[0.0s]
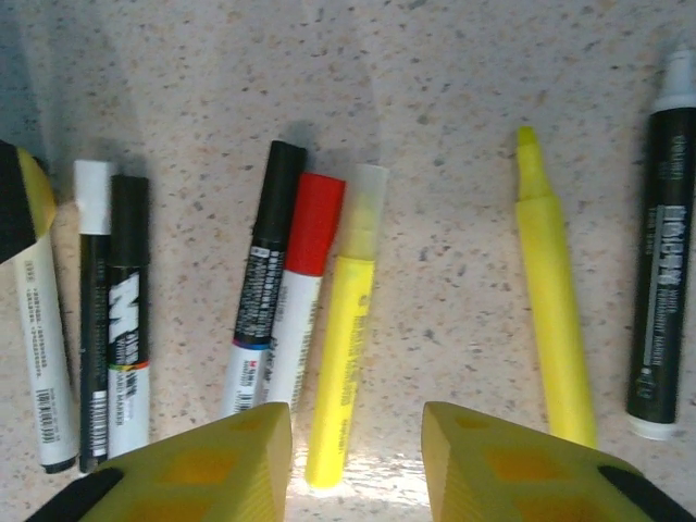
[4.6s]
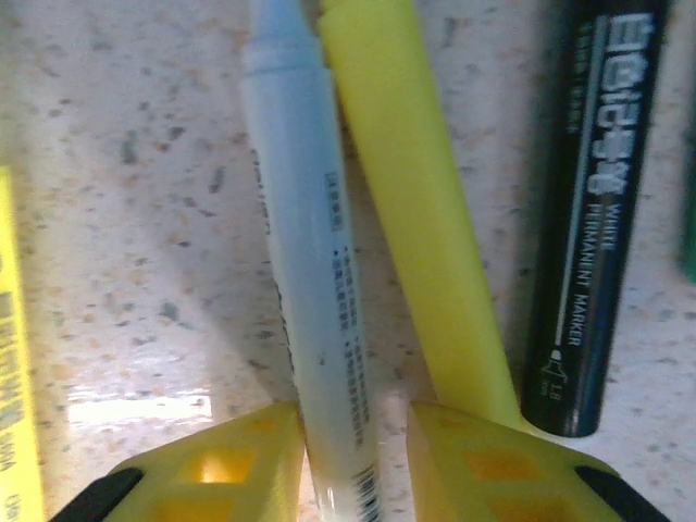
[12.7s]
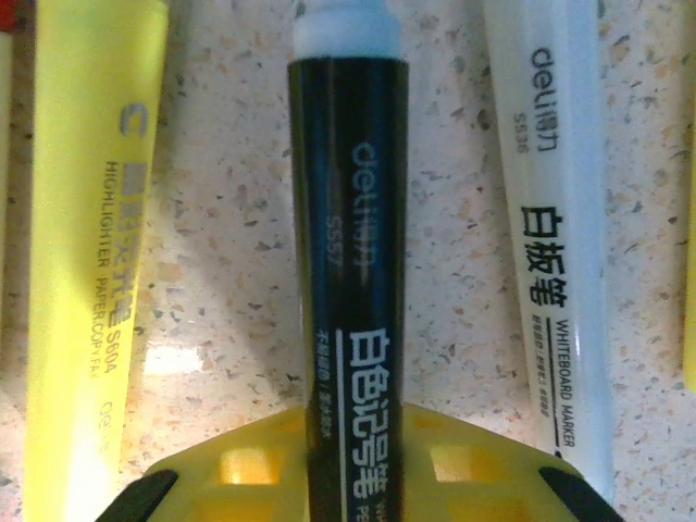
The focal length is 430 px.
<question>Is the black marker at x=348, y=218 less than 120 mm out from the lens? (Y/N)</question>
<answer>Y</answer>
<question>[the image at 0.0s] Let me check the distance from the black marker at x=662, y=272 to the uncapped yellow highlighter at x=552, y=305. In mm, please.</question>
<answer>approx. 36 mm</answer>
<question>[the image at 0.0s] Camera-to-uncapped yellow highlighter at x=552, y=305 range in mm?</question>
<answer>approx. 152 mm</answer>
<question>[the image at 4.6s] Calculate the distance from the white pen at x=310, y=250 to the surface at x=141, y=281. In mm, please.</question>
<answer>approx. 40 mm</answer>
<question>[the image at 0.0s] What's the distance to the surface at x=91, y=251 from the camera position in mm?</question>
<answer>approx. 179 mm</answer>
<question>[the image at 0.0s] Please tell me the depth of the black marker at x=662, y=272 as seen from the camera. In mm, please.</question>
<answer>approx. 142 mm</answer>
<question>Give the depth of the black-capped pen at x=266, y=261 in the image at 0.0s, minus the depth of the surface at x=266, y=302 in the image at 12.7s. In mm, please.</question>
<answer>84 mm</answer>
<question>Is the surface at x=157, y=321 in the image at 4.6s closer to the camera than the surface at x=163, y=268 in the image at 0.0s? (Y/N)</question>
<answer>Y</answer>
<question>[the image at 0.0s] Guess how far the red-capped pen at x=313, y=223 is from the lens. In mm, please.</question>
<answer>approx. 161 mm</answer>
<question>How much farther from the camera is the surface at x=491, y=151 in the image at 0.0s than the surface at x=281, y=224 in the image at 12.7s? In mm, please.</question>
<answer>85 mm</answer>
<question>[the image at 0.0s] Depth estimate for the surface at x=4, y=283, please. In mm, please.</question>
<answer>approx. 204 mm</answer>
